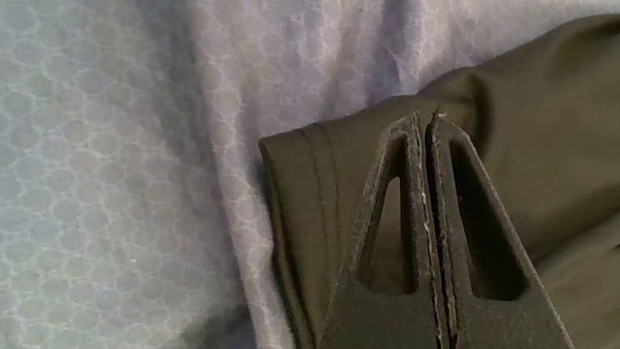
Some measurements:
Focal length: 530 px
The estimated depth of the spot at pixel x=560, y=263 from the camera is 238 mm.
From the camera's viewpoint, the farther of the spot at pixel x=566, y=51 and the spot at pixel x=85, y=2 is the spot at pixel x=566, y=51.
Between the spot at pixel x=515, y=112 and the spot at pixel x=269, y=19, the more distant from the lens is the spot at pixel x=515, y=112.
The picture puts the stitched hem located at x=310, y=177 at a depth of 155 mm.
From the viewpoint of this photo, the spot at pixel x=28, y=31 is 148 mm away.
